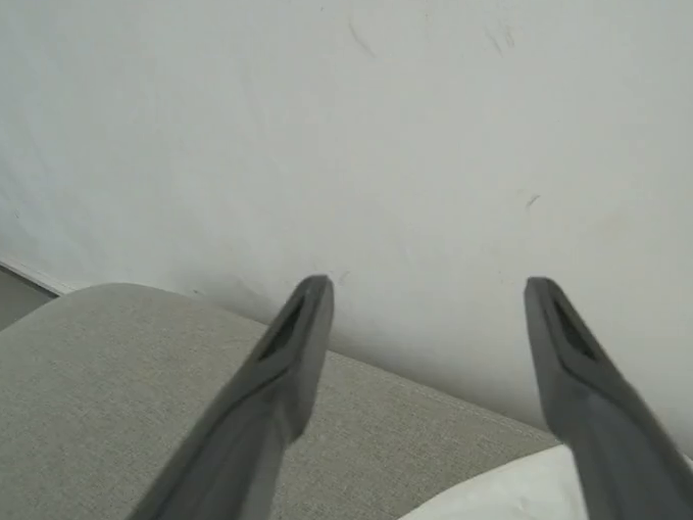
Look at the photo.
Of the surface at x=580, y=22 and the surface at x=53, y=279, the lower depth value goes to the surface at x=580, y=22.
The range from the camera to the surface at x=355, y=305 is 52.8 cm.
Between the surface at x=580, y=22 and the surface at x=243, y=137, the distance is 31.6 cm.
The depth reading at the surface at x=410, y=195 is 38.2 cm.
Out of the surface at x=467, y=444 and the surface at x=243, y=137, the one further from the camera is the surface at x=243, y=137.
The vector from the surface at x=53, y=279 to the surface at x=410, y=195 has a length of 108.4 cm.
